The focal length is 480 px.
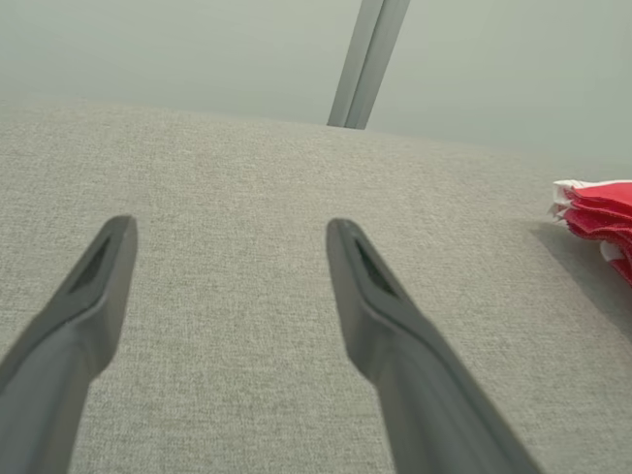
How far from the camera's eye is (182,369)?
209mm

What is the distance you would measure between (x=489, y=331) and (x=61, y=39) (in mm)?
675

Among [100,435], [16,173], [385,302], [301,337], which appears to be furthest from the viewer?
[16,173]

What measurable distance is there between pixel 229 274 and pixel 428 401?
0.20 m

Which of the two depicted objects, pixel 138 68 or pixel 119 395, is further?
pixel 138 68

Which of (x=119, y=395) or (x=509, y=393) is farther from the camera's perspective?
(x=509, y=393)

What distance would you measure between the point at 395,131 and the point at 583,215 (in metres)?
0.54

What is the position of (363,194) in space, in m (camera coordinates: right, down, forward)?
(0.034, -0.033, 0.370)

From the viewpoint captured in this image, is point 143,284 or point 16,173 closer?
point 143,284

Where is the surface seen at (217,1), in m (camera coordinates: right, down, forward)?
(-0.139, -0.344, 0.657)

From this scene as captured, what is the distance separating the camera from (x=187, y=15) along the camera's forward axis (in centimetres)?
65.6

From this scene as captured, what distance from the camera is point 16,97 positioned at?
15.13 inches

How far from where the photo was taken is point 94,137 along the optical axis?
13.65 inches

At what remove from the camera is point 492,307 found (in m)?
0.30

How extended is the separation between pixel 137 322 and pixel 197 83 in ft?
1.93

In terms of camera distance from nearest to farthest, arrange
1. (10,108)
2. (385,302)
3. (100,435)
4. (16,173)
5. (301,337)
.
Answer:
(385,302), (100,435), (301,337), (16,173), (10,108)

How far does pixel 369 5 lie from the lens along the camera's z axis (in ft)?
2.36

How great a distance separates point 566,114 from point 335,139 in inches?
24.31

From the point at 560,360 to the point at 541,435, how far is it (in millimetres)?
55

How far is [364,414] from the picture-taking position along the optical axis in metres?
0.22

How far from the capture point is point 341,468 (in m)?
0.20

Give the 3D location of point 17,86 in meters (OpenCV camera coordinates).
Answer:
(-0.461, -0.236, 0.651)

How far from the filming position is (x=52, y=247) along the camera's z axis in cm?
23.9
